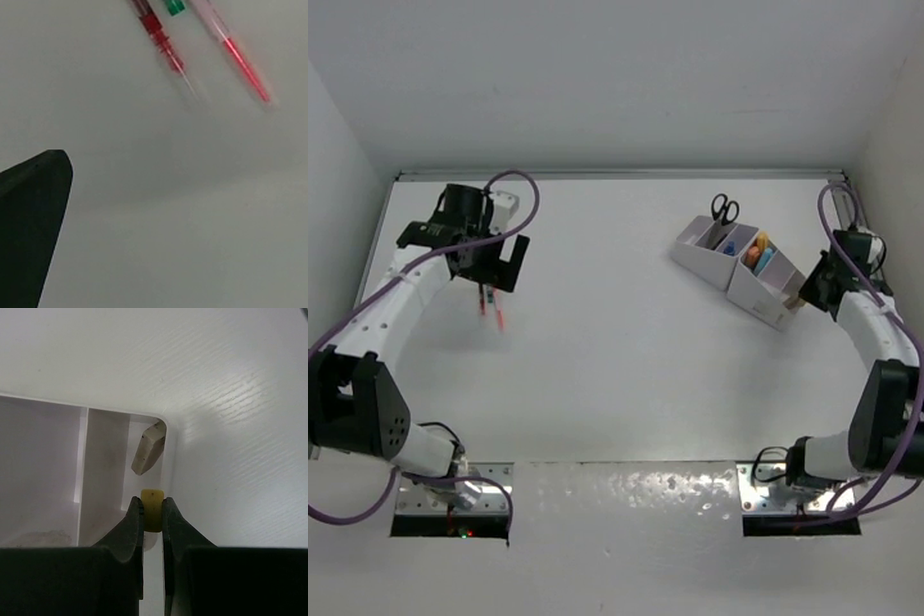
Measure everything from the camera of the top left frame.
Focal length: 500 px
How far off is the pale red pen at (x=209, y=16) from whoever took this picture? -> 28.0 centimetres.
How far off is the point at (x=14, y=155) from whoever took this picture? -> 35.5 centimetres.
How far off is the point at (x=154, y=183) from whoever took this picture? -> 33.6 centimetres.
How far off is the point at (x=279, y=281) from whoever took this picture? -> 34.2 centimetres.
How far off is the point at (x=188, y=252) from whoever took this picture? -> 35.1 centimetres.
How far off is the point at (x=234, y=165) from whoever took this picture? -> 31.6 centimetres.
